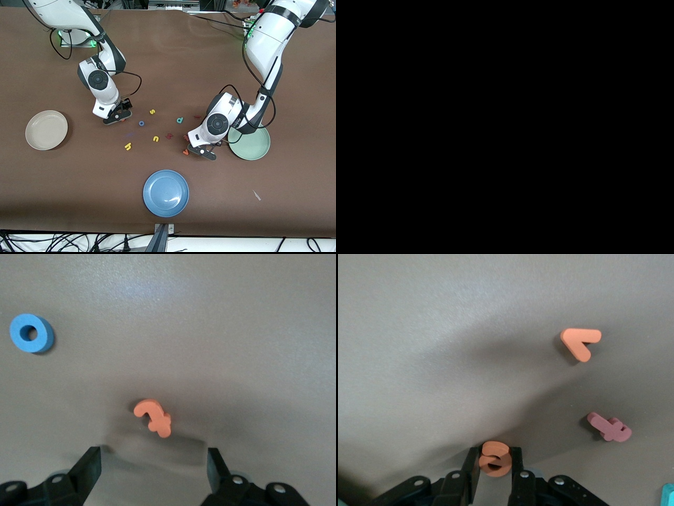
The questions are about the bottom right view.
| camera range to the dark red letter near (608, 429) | 150 millimeters |
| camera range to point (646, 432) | 159 millimeters |
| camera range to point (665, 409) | 155 millimeters |
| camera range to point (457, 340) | 141 millimeters |
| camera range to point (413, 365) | 144 millimeters |
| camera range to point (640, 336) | 143 millimeters |
